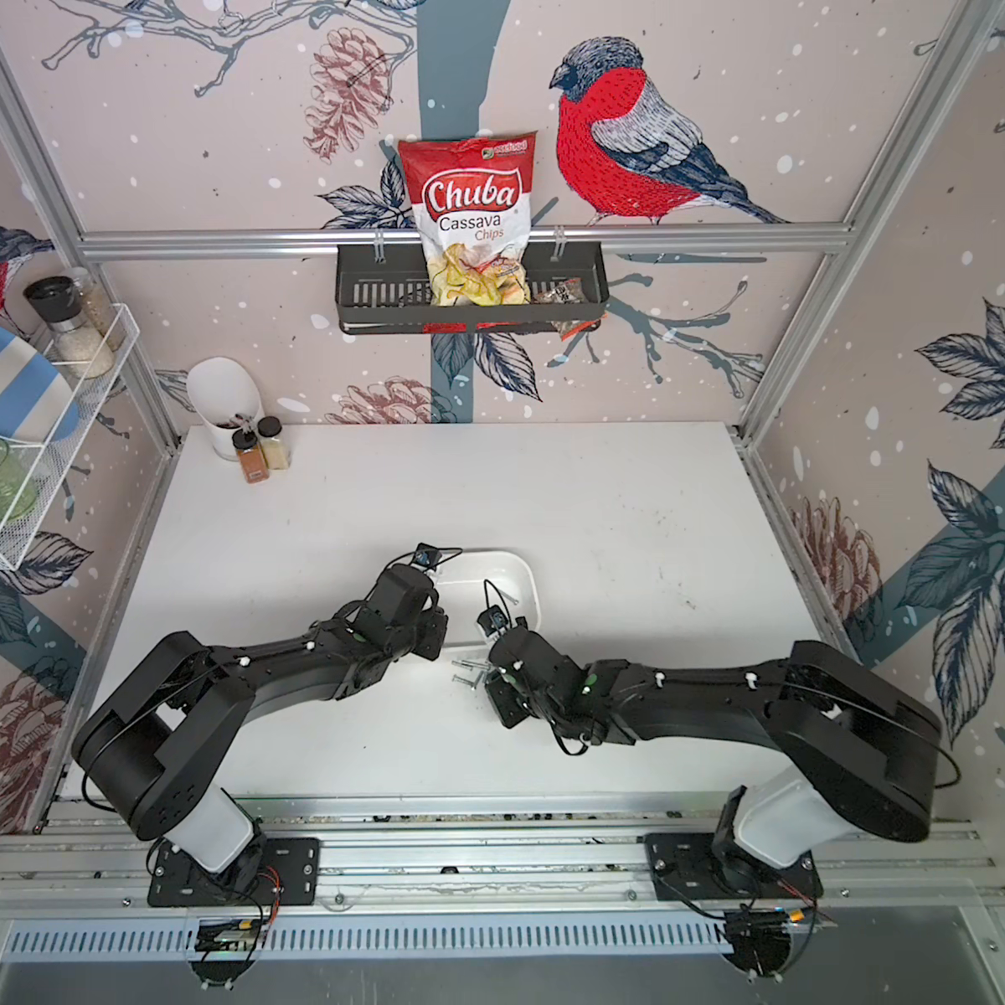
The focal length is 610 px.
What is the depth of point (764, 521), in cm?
109.7
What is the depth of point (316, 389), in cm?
121.6
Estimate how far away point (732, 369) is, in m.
1.203
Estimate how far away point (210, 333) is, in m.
1.100
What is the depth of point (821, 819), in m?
0.524
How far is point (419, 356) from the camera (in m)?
1.165
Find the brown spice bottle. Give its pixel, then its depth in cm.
(255, 466), 112.9 cm
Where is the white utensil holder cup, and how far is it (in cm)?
(223, 392), 112.9 cm
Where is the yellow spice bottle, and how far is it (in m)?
(272, 440), 1.121 m
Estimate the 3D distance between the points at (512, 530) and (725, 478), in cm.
43.7
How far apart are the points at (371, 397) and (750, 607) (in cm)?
77.8
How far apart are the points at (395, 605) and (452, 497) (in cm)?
45.9
